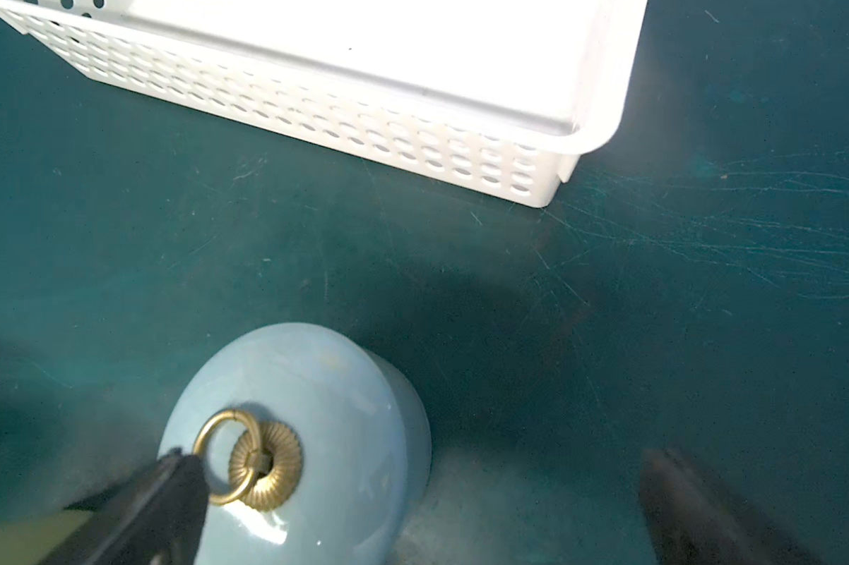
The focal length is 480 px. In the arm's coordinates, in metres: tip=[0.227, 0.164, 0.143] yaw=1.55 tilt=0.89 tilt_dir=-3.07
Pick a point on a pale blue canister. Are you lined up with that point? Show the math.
Pale blue canister: at (323, 475)
Going straight down, the gripper lands at: (450, 468)
Error right in the picture ≈ -0.033 m
Error up in the picture ≈ 0.000 m
Picture right, in the arm's axes = (cos(yaw), sin(yaw)) = (cos(1.55), sin(1.55)) = (0.021, 1.000)
Picture up, in the arm's axes = (-sin(yaw), cos(yaw)) = (-1.000, 0.021)
Move = error right · picture right + error up · picture up = -0.033 · (0.021, 1.000) + 0.000 · (-1.000, 0.021) = (-0.001, -0.033) m
Goal = tip + move = (0.227, 0.164) + (-0.001, -0.033) = (0.226, 0.131) m
Length of the move = √((-0.001)² + (-0.033)²) = 0.033 m
Lined up (within 0.02 m)? 0.033 ≥ 0.02, so no
